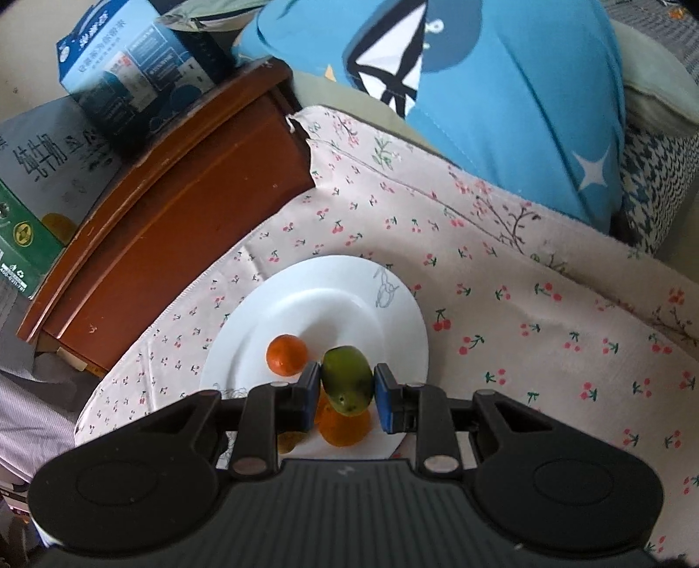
Give me the range from the camera to the yellow-green fruit at 347,385. Roughly is fine. -> 5 inches.
What is the distance between the camera and the blue cushion at 503,88? Roughly is fine. -> 4 inches.
What's the camera's distance to pixel 299,244? Roughly is fine. -> 13 inches.
Which has the larger depth value, pixel 518,344 or the plate at 341,280? -> The plate at 341,280.
what depth is the oranges at 286,354 at
Roughly is fine. -> 9 inches.
Which is at less depth: pixel 385,74 or pixel 431,252? -> Pixel 385,74.
